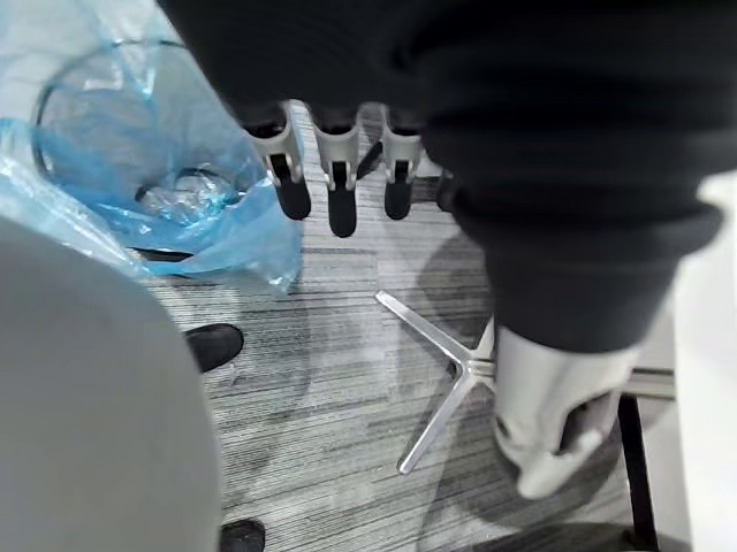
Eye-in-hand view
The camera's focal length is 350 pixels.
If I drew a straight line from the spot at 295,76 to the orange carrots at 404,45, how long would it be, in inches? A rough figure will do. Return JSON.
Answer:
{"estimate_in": null}
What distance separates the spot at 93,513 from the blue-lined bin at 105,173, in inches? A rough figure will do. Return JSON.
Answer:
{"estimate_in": 17}
